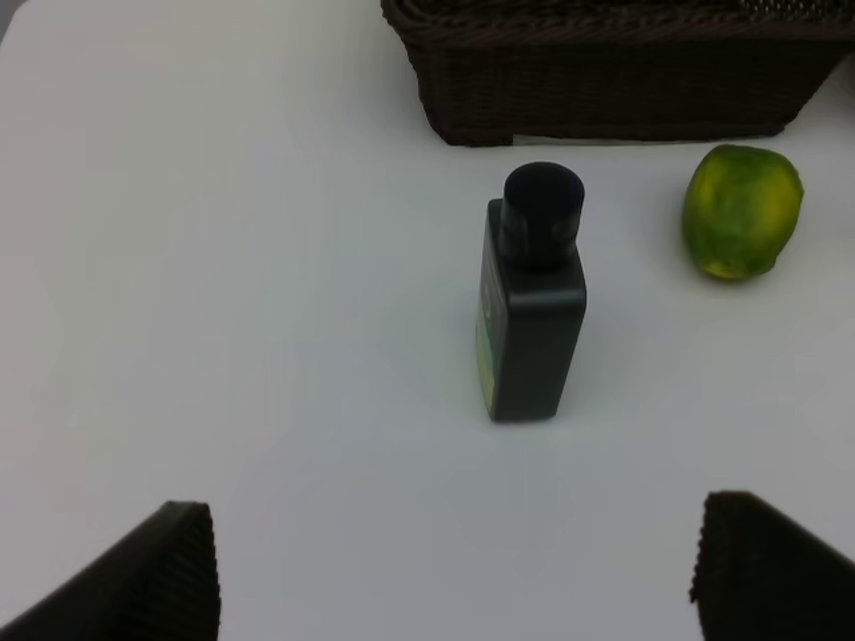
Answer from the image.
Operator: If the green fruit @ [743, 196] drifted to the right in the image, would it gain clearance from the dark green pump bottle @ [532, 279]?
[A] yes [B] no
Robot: [A] yes
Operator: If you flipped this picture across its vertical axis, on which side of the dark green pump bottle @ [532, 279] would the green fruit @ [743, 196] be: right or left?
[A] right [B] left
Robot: [B] left
